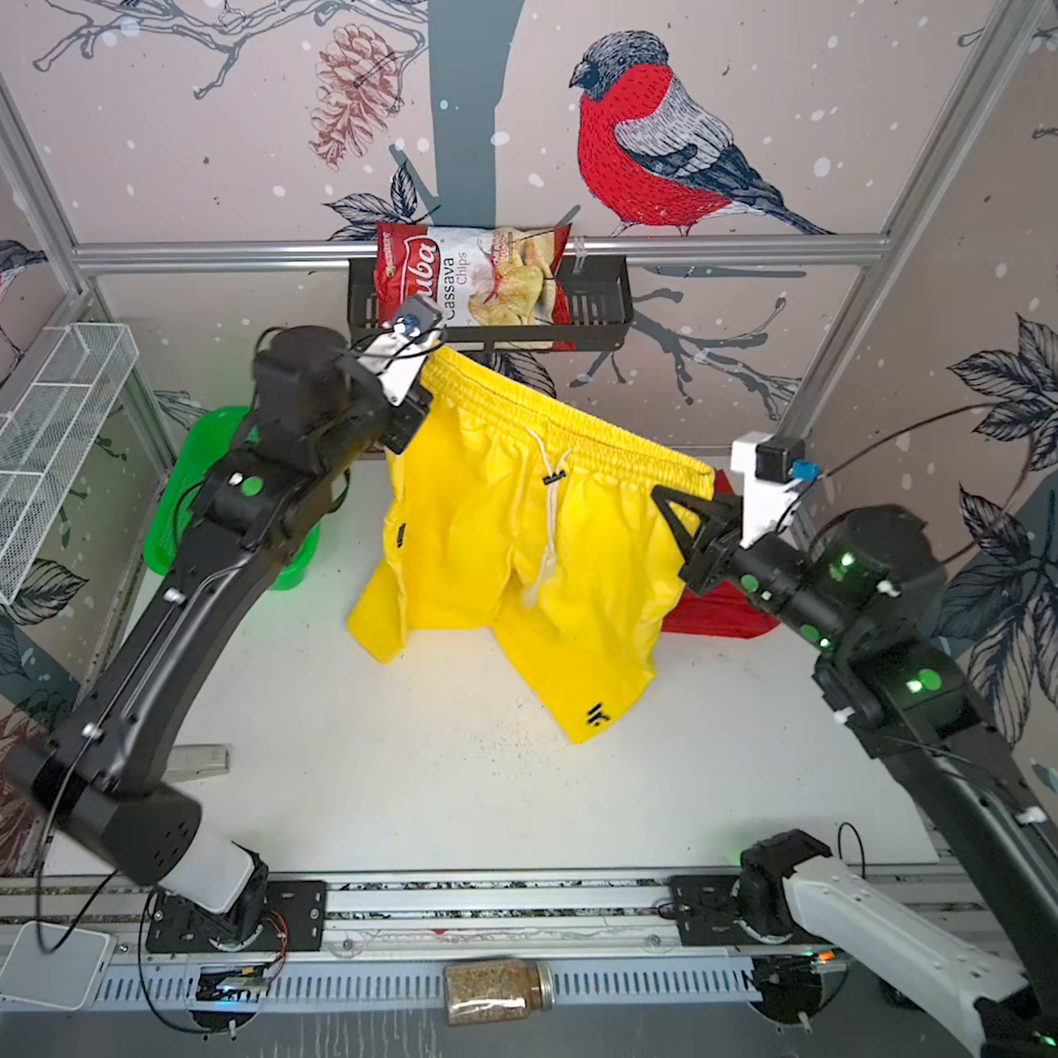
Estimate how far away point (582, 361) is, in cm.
114.5
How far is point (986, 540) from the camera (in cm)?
79.2
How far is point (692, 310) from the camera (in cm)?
105.4
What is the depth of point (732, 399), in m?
1.19
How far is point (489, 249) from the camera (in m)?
0.87
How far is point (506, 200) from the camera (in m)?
0.93
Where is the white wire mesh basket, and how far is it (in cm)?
(82, 368), 92.9 cm
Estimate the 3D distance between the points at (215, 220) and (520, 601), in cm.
68.8
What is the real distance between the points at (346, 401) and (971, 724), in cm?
50.3
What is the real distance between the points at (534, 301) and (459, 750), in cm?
63.3
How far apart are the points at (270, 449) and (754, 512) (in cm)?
39.9
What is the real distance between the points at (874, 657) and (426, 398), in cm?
41.9
